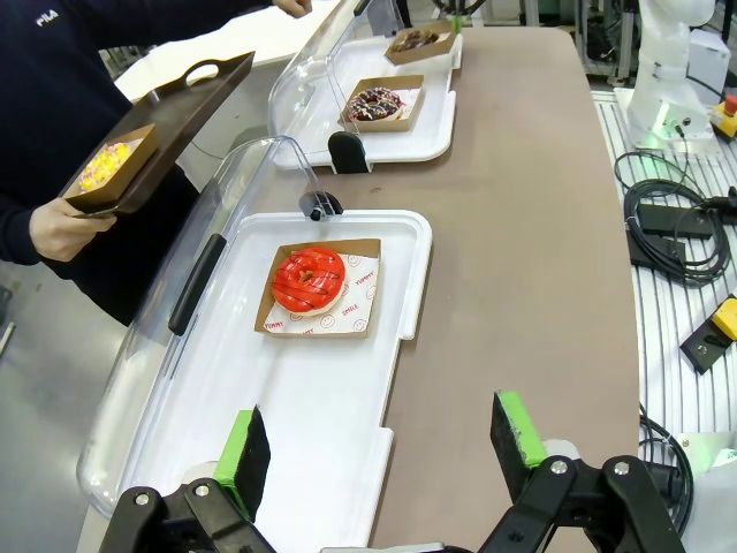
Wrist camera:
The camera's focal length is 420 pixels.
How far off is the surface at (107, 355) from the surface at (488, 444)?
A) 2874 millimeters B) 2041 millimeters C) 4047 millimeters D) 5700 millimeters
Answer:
B
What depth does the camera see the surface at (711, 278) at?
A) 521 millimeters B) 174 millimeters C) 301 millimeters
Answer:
A
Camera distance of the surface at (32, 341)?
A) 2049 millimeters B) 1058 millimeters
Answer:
A
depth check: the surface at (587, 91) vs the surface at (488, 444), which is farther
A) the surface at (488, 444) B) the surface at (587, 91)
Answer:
B
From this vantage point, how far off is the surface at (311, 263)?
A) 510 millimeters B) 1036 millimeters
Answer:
A
